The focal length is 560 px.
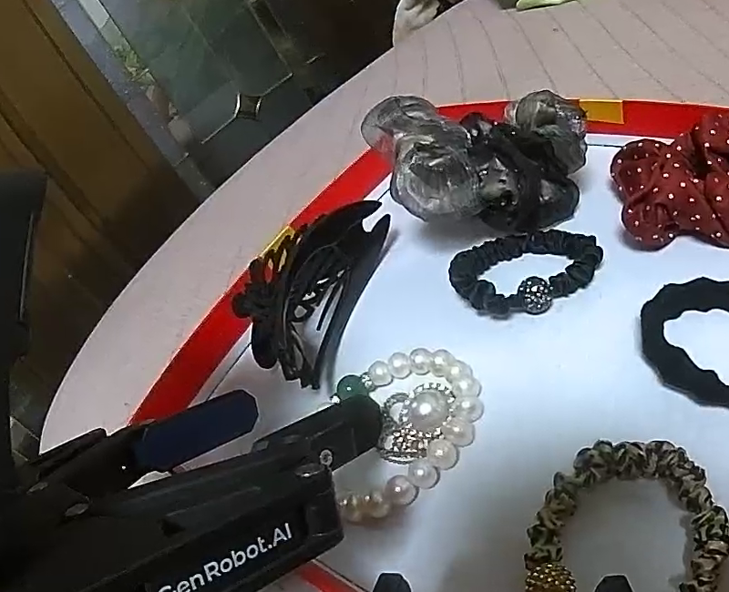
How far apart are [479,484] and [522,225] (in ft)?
0.392

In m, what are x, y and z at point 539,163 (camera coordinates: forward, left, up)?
(0.228, -0.071, 0.059)

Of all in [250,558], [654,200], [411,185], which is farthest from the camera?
[411,185]

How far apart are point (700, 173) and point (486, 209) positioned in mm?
95

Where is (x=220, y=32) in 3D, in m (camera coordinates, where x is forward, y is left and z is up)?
(0.910, 0.278, 0.481)

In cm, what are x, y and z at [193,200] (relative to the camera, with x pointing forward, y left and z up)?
(94.3, 30.0, 17.6)

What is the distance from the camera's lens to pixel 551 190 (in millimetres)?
235

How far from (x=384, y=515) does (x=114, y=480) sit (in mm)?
98

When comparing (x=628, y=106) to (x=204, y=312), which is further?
(x=204, y=312)

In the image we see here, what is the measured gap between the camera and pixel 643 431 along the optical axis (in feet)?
0.490

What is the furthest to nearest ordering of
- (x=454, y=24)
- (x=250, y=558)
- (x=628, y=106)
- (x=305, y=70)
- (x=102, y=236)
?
(x=305, y=70) > (x=102, y=236) > (x=454, y=24) > (x=628, y=106) > (x=250, y=558)

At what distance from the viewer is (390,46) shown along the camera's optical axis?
110.6 centimetres

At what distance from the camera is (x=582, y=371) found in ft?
0.580

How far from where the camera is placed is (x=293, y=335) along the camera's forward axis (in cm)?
23.1

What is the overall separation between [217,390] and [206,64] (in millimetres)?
806

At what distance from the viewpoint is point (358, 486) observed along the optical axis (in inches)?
7.43

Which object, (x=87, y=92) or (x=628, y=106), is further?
(x=87, y=92)

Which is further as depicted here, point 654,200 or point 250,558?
point 654,200

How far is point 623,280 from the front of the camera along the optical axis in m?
0.199

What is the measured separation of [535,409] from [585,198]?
0.402 feet

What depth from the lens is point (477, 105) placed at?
333 mm

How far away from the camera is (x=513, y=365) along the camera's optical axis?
193 mm

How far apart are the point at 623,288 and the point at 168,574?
17.9 centimetres
